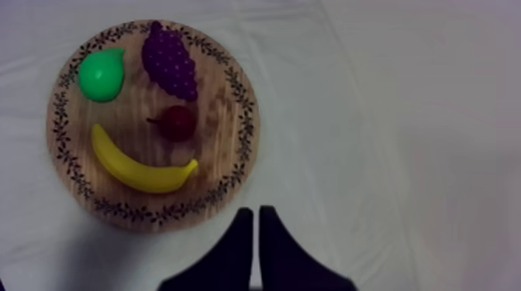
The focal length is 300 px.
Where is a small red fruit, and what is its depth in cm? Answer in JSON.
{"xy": [179, 122], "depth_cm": 36.7}
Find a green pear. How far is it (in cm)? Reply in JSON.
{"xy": [101, 73], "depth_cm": 31.9}
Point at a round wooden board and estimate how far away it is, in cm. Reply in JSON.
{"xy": [246, 124], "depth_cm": 44.1}
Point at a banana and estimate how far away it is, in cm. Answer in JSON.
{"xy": [139, 170], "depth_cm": 33.9}
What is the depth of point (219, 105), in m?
0.433
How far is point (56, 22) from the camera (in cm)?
33.8
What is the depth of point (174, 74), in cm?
37.2
